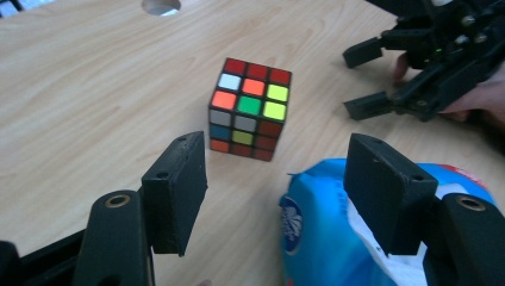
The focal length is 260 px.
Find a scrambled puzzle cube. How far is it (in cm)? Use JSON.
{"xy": [248, 106], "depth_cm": 18.4}
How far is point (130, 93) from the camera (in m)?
0.249
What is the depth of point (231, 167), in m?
0.220
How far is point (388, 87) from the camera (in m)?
0.301
